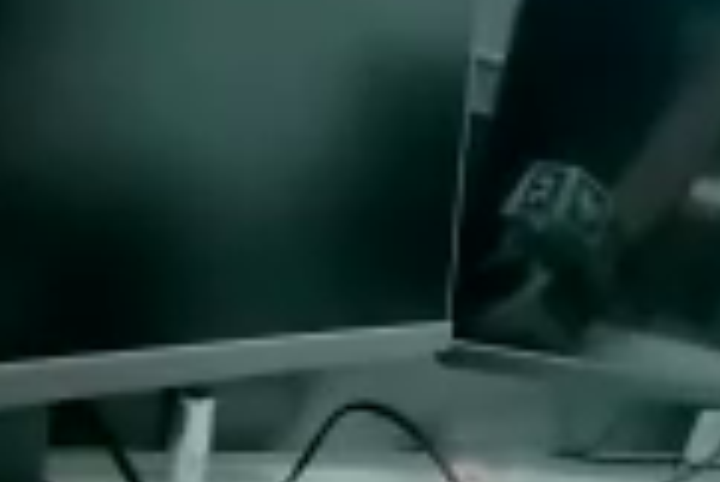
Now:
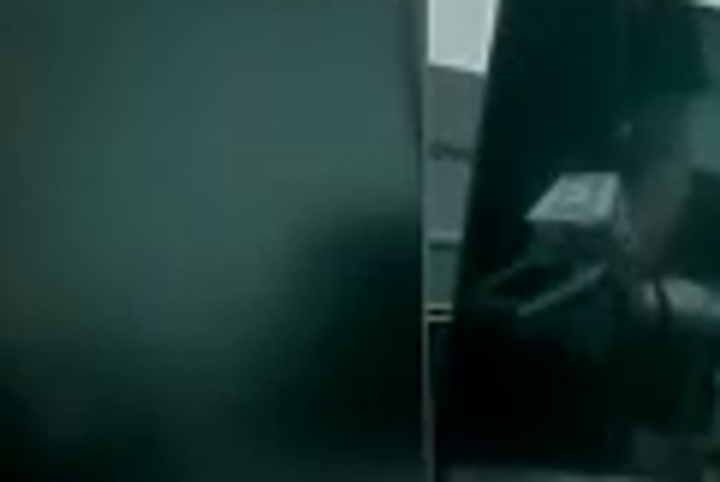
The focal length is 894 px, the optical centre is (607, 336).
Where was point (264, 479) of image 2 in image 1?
[293, 210]
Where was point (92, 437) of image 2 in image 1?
[132, 129]
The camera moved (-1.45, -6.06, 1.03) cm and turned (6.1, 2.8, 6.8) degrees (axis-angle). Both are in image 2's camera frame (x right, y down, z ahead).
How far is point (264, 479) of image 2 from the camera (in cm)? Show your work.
Same point in image 1: (293, 210)
Lens distortion: too large to triangulate
Depth: about 38.1 cm
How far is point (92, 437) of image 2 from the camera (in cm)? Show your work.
Same point in image 1: (132, 129)
Lens distortion: too large to triangulate
Depth: about 30.6 cm
